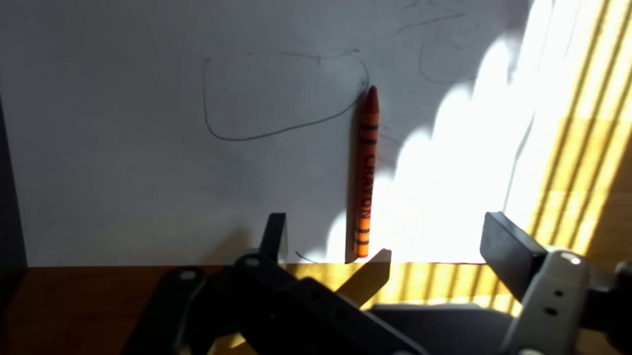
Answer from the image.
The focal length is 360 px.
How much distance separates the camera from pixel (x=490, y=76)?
Approximately 17.1 cm

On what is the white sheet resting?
The white sheet is resting on a brown, wood-like surface.

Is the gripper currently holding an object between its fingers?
No, the gripper is not holding anything.

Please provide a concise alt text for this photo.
A robotic gripper is positioned near a sheet of paper with pencil-like markings in a scene of strong light and shadow.

